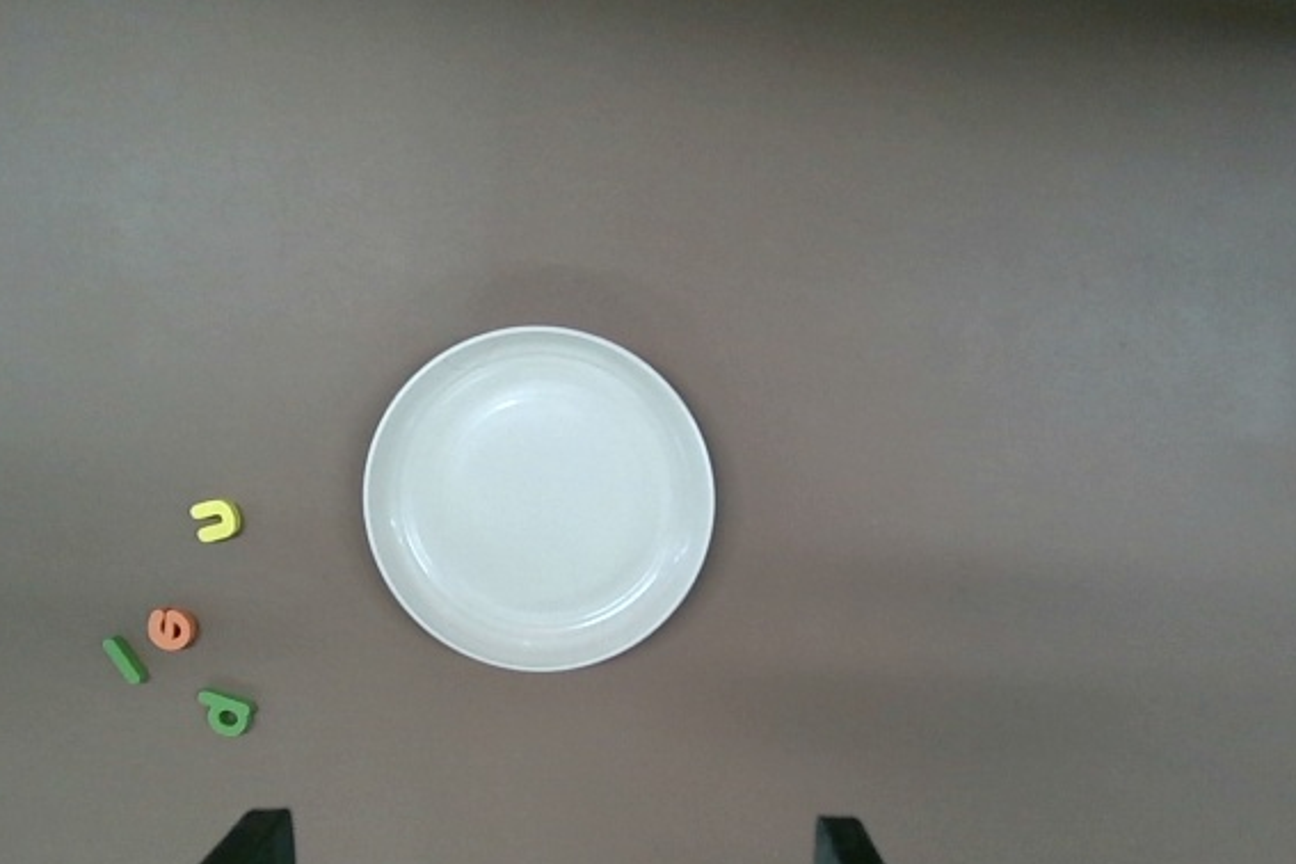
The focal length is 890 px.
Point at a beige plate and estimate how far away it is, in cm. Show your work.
Position in the image: (540, 501)
Opposite edges: (362, 499), (716, 499)
Span in pixels = 716 - 362 = 354 px
Actual span: about 20.1 cm
Depth = focal length * actual span / span in pixels = 890 * 20.1 / 354 = 50.5 cm
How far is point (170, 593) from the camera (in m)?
0.54
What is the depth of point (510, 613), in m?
0.53
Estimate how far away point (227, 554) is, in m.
0.53
